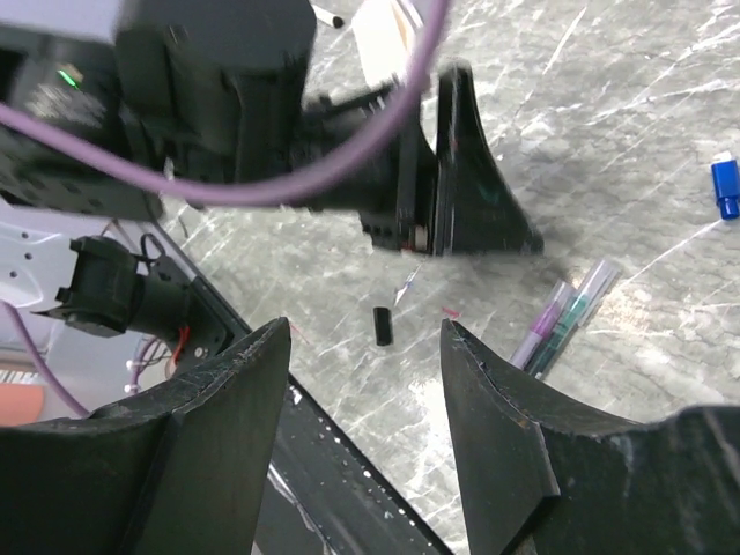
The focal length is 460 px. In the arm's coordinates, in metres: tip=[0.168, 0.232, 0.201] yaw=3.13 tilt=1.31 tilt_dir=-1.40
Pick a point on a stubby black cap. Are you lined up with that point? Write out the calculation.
Stubby black cap: at (383, 326)
Going straight down, the gripper lands at: (539, 394)
Gap right in the picture ≈ -0.116 m
Gap up in the picture ≈ 0.061 m
Picture right, in the arm's axes = (cos(yaw), sin(yaw)) = (cos(3.13), sin(3.13)) = (-1.000, 0.012)
Picture up, in the arm's axes = (-sin(yaw), cos(yaw)) = (-0.012, -1.000)
Move = gap right · picture right + gap up · picture up = -0.116 · (-1.000, 0.012) + 0.061 · (-0.012, -1.000) = (0.115, -0.062) m
Target = tip + move = (0.168, 0.232) + (0.115, -0.062) = (0.283, 0.170) m
Length of the move = √(0.115² + (-0.062)²) = 0.131 m
Lined up (within 0.02 m)? 0.131 ≥ 0.02, so no
